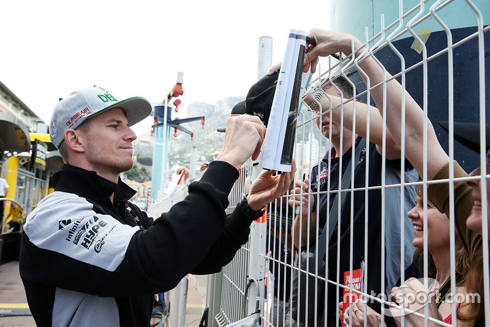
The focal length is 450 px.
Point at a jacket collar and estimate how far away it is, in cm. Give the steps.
Pixel: (90, 185)
Edge pixels: (52, 175), (133, 195)
Size in the image = sqrt((133 - 52)^2 + (195 - 175)^2) = 83 px
Physical size ≈ 21.1 cm
Depth = focal length * physical size / size in the image = 450 * 21.1 / 83 = 114.4 cm
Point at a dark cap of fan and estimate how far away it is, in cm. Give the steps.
Pixel: (261, 97)
Edge pixels: (255, 115), (276, 70)
Size in the image = sqrt((276 - 255)^2 + (115 - 70)^2) = 50 px
Physical size ≈ 11.8 cm
Depth = focal length * physical size / size in the image = 450 * 11.8 / 50 = 106.2 cm
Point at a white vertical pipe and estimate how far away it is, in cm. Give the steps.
Pixel: (253, 171)
Edge pixels: (248, 313), (263, 36)
Size in the image = sqrt((263 - 248)^2 + (313 - 36)^2) = 277 px
Physical size ≈ 85.4 cm
Depth = focal length * physical size / size in the image = 450 * 85.4 / 277 = 138.7 cm
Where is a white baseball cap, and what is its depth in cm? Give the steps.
Pixel: (91, 108)
Edge pixels: (51, 118), (147, 100)
Size in the image = sqrt((147 - 51)^2 + (118 - 100)^2) = 98 px
Physical size ≈ 27.8 cm
Depth = focal length * physical size / size in the image = 450 * 27.8 / 98 = 127.7 cm
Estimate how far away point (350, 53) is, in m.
1.00
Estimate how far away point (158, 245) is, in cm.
93.9
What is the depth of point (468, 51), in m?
1.41
